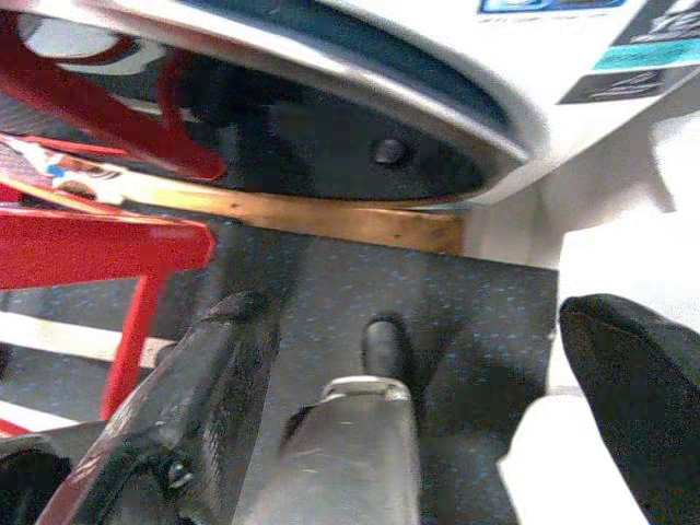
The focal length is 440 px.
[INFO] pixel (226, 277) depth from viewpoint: 67.3 centimeters
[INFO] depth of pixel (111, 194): 74.4 centimeters
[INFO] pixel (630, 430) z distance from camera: 7.9 centimeters
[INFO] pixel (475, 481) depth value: 60.4 centimeters
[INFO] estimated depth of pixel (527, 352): 60.1 centimeters
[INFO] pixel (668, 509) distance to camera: 7.0 centimeters
